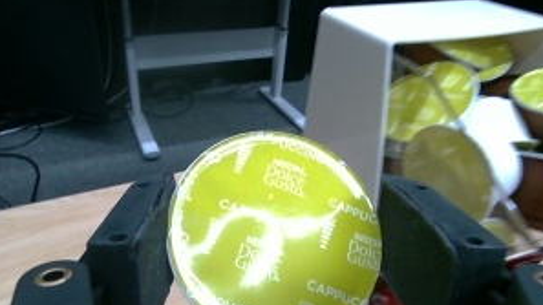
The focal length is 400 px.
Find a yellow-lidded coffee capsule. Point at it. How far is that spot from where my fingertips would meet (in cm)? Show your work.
Where the fingertips would meet: pixel (271, 207), depth ≈ 11.4 cm
Yellow-lidded coffee capsule: pixel (273, 238), depth ≈ 8.2 cm
Ahead = object depth - fingertip depth = 8.2 - 11.4 = -3.2 cm
Right of the fingertips ≈ -0.2 cm
Down from the fingertips ≈ 0.4 cm
Straight-line distance = √(ahead² + right² + down²) = √((-3.2)² + (-0.2)² + 0.4²) = 3.2 cm
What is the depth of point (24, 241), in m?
0.414
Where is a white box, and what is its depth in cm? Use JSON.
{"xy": [362, 30], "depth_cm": 21.4}
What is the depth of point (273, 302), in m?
0.079
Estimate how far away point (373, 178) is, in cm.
23.1
